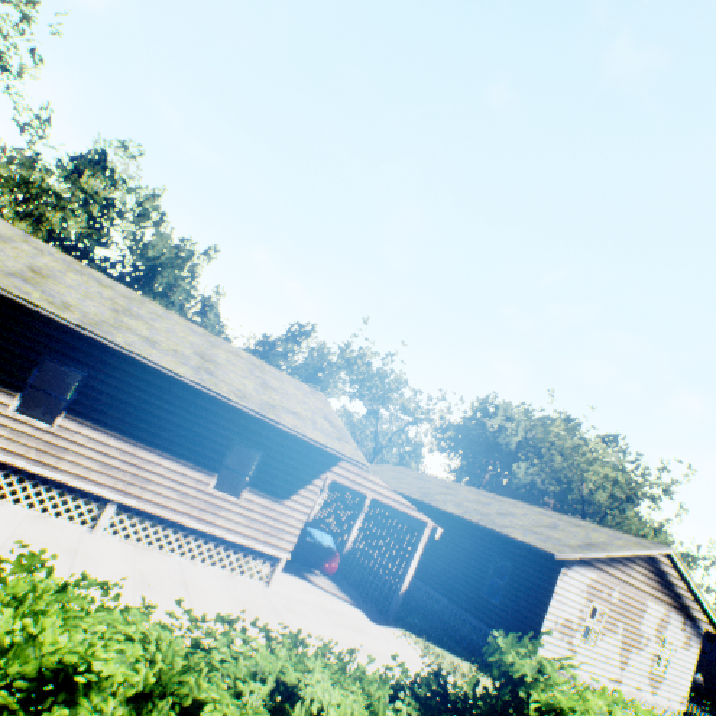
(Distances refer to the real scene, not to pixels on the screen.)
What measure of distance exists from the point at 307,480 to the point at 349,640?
181 inches

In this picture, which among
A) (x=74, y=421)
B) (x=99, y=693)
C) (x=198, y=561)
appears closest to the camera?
(x=99, y=693)

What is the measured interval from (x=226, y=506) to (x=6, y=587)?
10298 mm

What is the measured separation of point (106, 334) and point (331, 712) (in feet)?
33.6

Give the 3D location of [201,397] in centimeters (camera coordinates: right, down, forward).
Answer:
(-432, 115, 1316)

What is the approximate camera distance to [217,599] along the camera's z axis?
10973 mm

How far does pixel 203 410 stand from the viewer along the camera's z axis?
1315cm

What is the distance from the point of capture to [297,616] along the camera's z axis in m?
12.1

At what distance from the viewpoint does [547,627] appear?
14887 millimetres

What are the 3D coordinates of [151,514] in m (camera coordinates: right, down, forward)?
(-5.52, 4.25, 12.50)

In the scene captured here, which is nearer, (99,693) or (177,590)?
(99,693)

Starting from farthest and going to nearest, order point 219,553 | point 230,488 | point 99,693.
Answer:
point 230,488 > point 219,553 > point 99,693

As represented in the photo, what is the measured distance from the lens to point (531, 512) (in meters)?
21.5

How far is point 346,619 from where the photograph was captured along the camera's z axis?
13777 millimetres

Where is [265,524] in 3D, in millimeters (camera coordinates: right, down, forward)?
(-2735, 5015, 13667)

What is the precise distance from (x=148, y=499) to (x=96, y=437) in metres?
2.08

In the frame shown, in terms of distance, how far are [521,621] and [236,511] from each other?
10756 mm

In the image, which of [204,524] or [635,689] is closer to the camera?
[204,524]

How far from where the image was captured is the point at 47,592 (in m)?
2.95

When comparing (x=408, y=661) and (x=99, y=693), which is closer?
(x=99, y=693)

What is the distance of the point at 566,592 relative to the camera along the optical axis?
50.3 feet

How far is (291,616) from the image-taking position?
11951mm

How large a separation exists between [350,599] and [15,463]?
11374 millimetres
